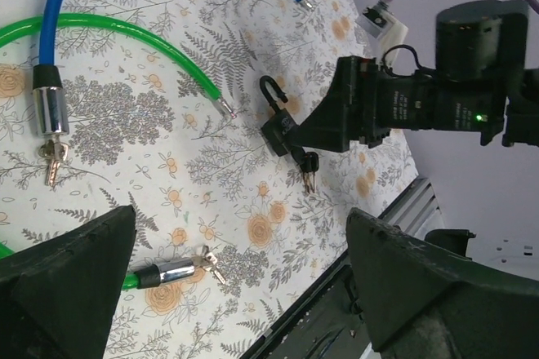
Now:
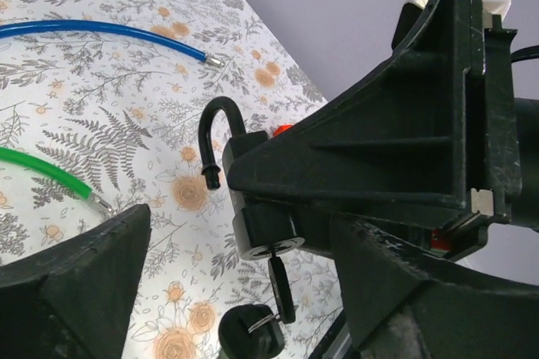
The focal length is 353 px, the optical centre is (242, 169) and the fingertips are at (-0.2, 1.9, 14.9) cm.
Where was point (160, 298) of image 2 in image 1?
[254, 190]
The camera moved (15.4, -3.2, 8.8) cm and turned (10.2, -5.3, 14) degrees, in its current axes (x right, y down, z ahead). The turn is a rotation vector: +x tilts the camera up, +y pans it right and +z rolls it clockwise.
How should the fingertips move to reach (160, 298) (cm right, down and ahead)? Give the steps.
Same point in image 1: (254, 190)
Lens distortion: small
With the camera's turn undone = (254, 190) rotated by (-10.2, 5.3, -14) degrees = (300, 246)
Shift in x = 300 - 160 = 140 px
Pixels from centre = 300 - 242 = 58 px
Depth = (focal length · move right - pixels from centre · move ahead) / shift = (353 · 15.4 - 58 · 8.8) / 140 = (5436.2 - 510.4) / 140 = 4925.8 / 140 = 35.2 cm
Right of the camera ≈ -8.3 cm
Down from the camera ≈ 13.0 cm
From the fingertips = (right, down, depth) - fingertips = (-8.3, 13.0, 35.2) - (-0.2, 1.9, 14.9) = (-8.1, 11.1, 20.3) cm
Between the fingers? no
